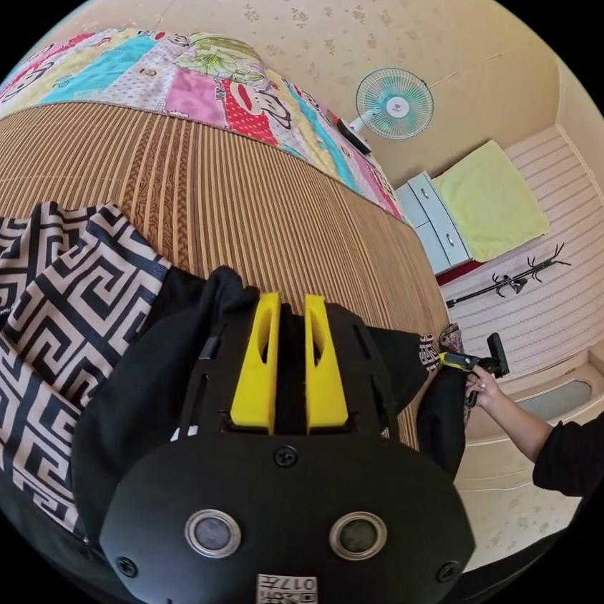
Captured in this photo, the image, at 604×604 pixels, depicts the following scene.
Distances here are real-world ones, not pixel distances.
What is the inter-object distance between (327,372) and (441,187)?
2.153 metres

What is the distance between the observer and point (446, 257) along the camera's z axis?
140.1cm

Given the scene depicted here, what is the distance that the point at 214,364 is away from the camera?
0.252ft

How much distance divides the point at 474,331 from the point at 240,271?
2395 mm

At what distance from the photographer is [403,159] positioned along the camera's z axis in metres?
1.288

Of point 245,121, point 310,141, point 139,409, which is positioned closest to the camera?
point 139,409

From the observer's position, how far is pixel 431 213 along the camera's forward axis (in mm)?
1413

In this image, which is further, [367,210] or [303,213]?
[367,210]

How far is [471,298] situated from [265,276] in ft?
7.395

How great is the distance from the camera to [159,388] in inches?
3.65

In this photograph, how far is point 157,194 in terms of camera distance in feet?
0.448

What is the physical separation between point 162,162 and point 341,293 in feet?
0.866

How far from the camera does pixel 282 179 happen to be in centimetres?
27.0

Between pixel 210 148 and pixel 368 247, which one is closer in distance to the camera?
pixel 210 148

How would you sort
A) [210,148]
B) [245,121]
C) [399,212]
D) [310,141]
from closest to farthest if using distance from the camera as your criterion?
[210,148]
[245,121]
[310,141]
[399,212]

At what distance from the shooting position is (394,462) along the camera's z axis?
0.143ft

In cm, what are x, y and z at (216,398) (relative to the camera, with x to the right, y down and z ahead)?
(-3.1, 3.5, 6.5)

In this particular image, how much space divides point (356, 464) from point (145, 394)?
11.2cm

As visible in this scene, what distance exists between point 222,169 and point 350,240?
0.777ft

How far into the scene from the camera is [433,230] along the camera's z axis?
56.26 inches

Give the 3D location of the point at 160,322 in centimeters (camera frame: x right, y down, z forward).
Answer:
(-8.8, 1.3, 10.7)

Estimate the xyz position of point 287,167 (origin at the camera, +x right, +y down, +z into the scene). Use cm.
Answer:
(-2.3, -22.4, 29.3)

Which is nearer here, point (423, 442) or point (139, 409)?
point (139, 409)
